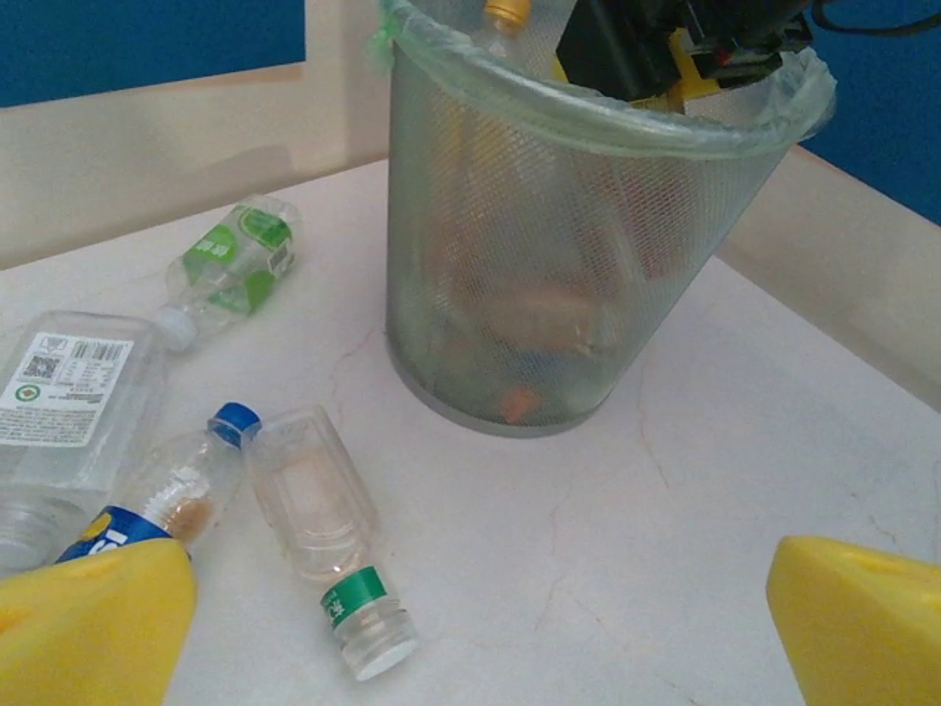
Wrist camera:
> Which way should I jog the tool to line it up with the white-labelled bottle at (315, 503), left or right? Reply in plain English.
Left for the white-labelled bottle at (315, 503).
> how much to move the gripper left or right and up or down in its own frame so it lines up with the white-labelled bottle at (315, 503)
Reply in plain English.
The in-plane displacement from the gripper axis to the white-labelled bottle at (315, 503) amounts to 109 millimeters to the left and 190 millimeters down.
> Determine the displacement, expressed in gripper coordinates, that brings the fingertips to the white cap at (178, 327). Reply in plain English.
Using the gripper's own axes, the move from the fingertips to the white cap at (178, 327) is 222 millimeters to the left, 97 millimeters down and 324 millimeters forward.
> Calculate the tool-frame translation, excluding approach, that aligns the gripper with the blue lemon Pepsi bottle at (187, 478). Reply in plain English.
In the end effector's frame, pointing the fingers straight at the blue lemon Pepsi bottle at (187, 478) calls for a shift of 172 millimeters to the left and 144 millimeters down.
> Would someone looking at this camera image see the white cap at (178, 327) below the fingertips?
No.
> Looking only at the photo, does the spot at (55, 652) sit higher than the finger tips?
No.
